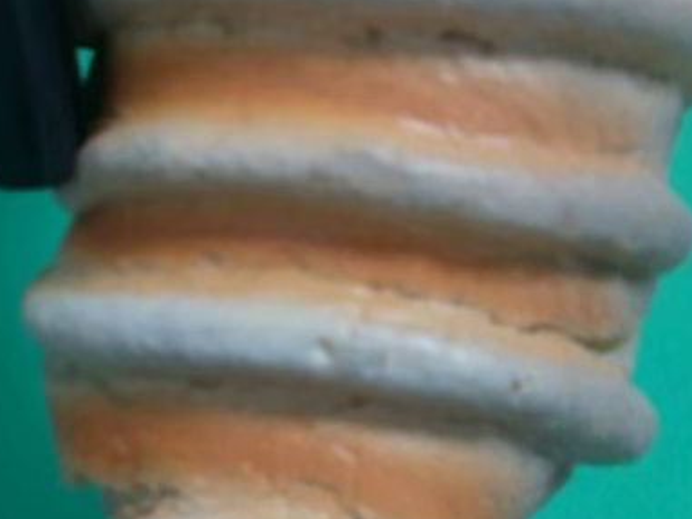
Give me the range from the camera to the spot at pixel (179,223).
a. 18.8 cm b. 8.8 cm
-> b. 8.8 cm
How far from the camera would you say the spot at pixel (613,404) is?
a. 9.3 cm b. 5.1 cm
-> a. 9.3 cm
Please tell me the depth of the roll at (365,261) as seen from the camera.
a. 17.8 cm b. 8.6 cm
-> b. 8.6 cm
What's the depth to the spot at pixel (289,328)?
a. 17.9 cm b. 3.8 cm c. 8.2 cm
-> c. 8.2 cm
